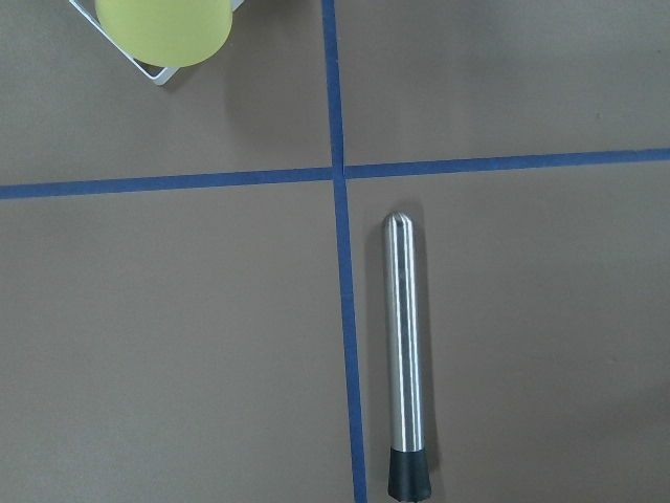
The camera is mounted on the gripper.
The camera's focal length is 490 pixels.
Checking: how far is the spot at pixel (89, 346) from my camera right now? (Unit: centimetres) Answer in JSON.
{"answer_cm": 36.3}
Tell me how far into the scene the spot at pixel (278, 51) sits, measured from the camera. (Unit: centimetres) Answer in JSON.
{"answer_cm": 36.6}
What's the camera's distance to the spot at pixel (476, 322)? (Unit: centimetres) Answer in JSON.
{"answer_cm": 37.8}
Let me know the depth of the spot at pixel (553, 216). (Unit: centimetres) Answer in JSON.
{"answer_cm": 38.0}
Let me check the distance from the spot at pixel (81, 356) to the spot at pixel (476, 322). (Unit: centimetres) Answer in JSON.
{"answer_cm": 30.1}
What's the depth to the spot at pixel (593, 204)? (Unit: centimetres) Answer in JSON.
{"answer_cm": 38.1}
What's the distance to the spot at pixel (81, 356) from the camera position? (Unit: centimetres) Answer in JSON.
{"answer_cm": 36.3}
